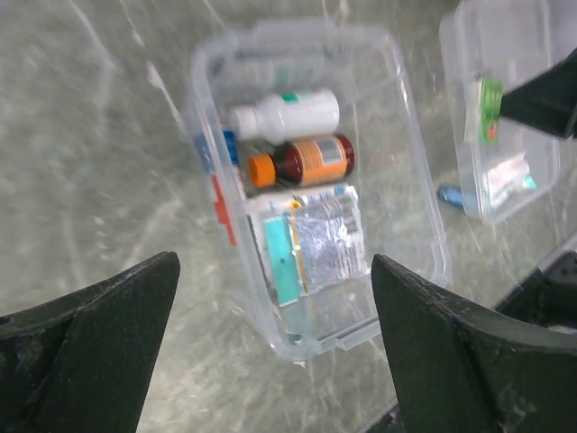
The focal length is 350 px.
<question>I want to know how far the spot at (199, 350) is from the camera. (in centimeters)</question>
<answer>32.3</answer>
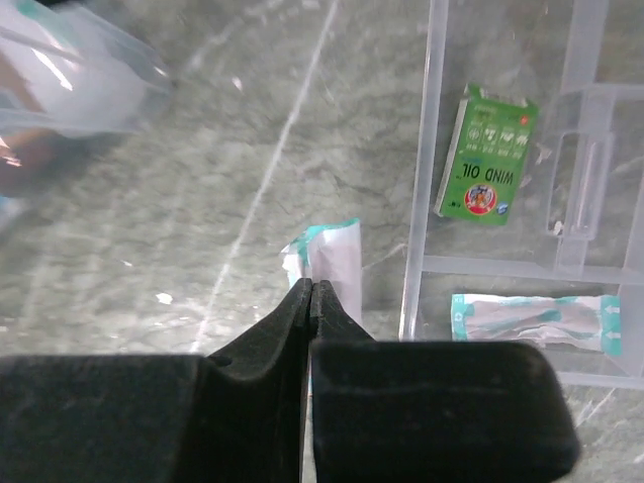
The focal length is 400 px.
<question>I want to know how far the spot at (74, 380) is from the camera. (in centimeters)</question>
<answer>3.2</answer>
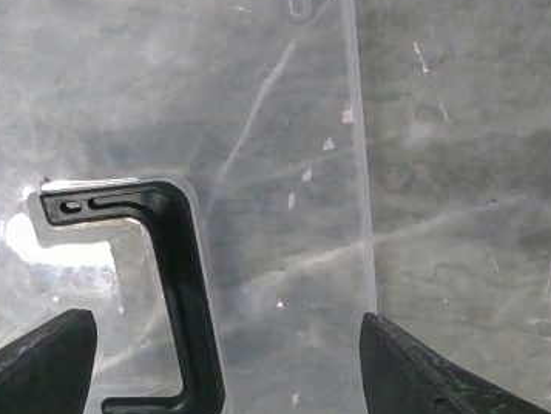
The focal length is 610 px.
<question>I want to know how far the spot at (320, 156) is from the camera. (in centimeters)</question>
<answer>17.3</answer>
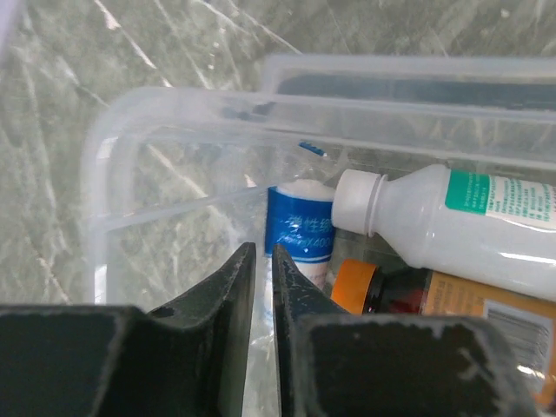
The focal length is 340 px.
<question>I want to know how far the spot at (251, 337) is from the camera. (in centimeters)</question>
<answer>23.1</answer>
